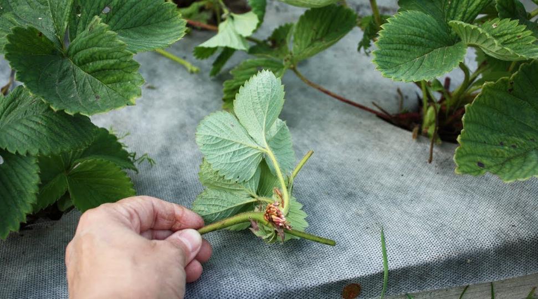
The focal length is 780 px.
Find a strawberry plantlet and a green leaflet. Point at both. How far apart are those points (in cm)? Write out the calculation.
Strawberry plantlet: pixel (250, 166), depth ≈ 56.3 cm
Green leaflet: pixel (77, 70), depth ≈ 52.6 cm
Gap across the image ≈ 13.4 cm
Depth gap = 56.3 − 52.6 = 3.7 cm
Total distance = √(gap across the image² + depth gap²) = √(13.4² + 3.7²) = 13.9 cm
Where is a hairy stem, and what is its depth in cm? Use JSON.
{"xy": [337, 96], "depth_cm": 72.8}
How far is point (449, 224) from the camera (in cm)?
58.5
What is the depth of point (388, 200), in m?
0.61
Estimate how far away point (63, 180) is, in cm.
57.0
